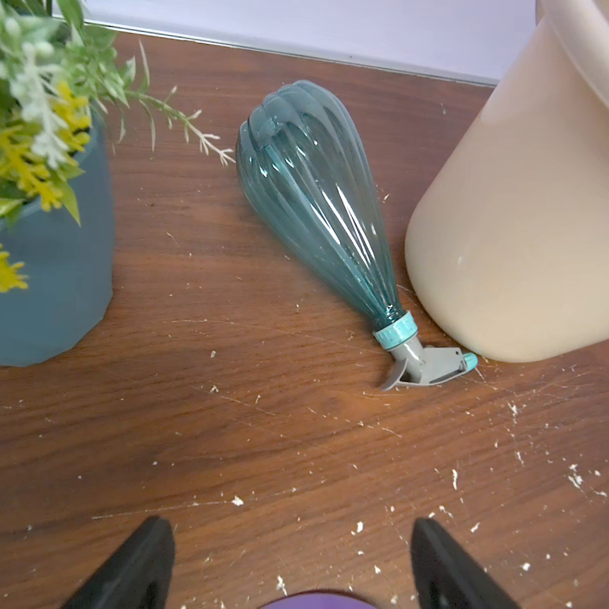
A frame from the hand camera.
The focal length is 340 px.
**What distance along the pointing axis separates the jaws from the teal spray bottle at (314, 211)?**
18.3 cm

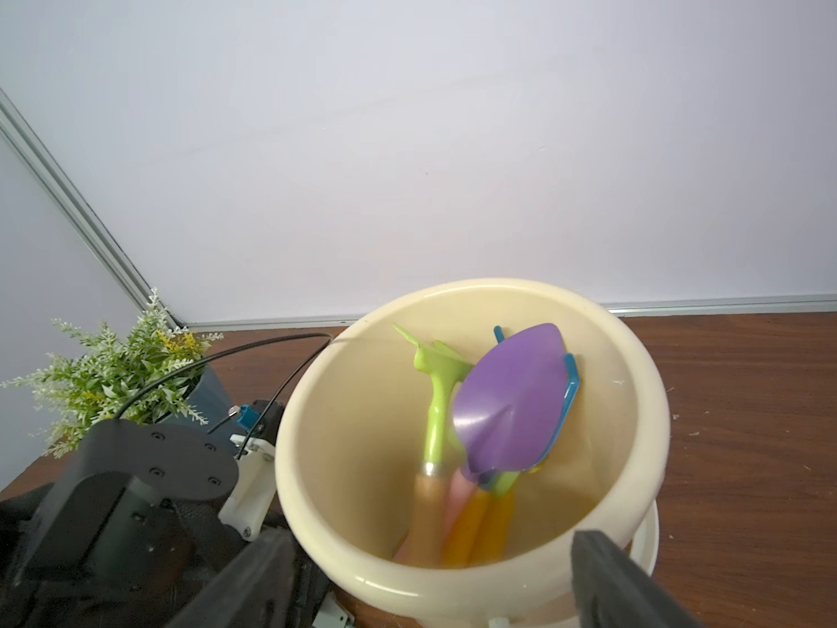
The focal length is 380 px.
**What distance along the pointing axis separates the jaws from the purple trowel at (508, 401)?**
15.8 cm

